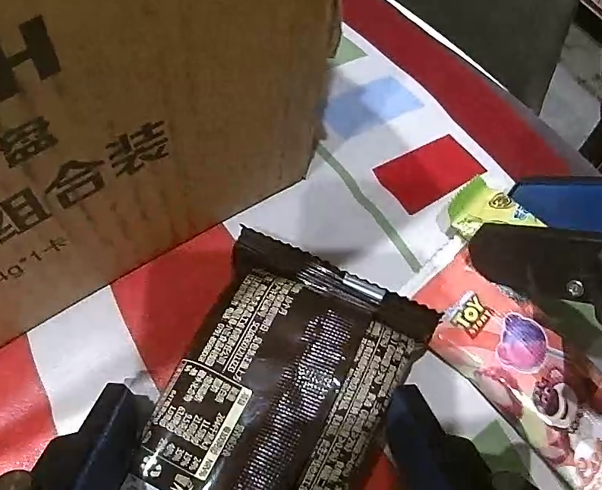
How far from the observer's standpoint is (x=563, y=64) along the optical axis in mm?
1412

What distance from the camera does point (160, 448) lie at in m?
0.101

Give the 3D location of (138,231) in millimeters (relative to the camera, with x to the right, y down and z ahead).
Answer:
(-43, -4, 120)

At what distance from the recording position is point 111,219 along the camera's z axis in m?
0.108

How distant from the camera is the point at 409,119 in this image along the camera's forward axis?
0.177 m

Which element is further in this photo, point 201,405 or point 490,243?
point 490,243

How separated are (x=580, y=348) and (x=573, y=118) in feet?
4.741

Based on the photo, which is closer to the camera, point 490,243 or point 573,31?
point 490,243

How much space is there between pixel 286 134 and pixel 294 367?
0.062 metres

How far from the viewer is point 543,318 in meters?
0.133

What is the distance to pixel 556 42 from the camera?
43.3cm

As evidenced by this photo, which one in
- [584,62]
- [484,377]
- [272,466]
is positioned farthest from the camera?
[584,62]

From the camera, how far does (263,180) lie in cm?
14.0

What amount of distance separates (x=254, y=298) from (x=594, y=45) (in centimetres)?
205.1

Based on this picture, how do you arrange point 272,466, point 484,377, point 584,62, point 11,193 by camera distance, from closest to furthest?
point 11,193
point 272,466
point 484,377
point 584,62

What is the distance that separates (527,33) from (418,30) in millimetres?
349

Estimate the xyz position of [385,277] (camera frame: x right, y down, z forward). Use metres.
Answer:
(0.026, 0.010, 0.143)

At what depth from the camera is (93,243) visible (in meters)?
0.111

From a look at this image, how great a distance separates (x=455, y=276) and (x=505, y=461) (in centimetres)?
5.9

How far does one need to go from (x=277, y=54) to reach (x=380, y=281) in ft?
0.248

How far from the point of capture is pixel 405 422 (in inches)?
3.82

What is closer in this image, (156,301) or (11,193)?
(11,193)

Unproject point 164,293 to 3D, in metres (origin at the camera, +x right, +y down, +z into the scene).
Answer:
(-0.041, 0.014, 0.134)
